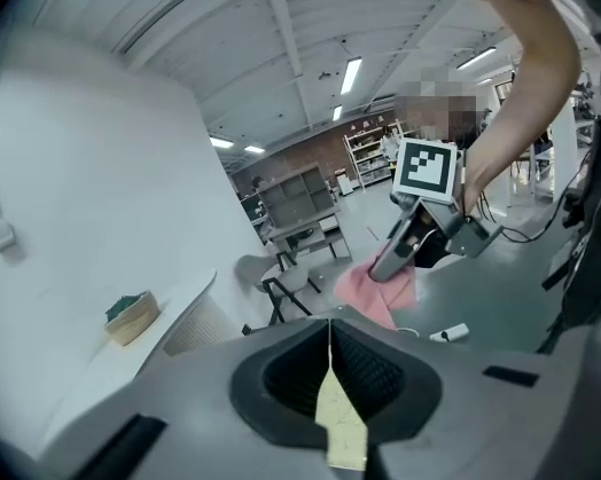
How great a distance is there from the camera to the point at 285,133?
174.28 inches

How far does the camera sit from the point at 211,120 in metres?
2.600

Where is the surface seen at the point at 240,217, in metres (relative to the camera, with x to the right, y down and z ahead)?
(-0.699, -0.260, 1.969)

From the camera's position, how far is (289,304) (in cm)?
200.8

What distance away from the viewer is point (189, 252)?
1156 millimetres

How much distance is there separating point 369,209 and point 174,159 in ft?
11.431

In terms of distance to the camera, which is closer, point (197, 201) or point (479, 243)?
point (479, 243)

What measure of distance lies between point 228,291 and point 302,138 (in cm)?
457.4

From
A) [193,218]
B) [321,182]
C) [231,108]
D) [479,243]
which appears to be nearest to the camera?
[479,243]

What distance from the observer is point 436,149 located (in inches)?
5.42

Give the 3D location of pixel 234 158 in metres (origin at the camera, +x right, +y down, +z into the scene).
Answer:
(-1.902, -2.261, 4.515)

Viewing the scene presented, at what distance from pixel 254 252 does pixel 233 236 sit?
0.347 meters

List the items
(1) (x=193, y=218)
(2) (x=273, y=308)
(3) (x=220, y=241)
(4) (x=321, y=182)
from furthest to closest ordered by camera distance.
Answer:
(4) (x=321, y=182) → (2) (x=273, y=308) → (3) (x=220, y=241) → (1) (x=193, y=218)

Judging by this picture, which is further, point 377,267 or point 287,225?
point 287,225

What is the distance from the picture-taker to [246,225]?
2043 mm

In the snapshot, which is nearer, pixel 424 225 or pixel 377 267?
pixel 424 225

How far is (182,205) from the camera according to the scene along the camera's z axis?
121.9 centimetres

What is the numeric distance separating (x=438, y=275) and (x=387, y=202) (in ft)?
9.505

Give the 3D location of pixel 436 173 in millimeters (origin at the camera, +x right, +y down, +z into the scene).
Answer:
(142, -71, 141)

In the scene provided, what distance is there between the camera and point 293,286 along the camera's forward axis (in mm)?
1463

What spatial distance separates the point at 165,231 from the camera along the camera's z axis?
39.92 inches

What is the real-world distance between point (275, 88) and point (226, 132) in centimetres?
171.0

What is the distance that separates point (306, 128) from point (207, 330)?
513.7cm
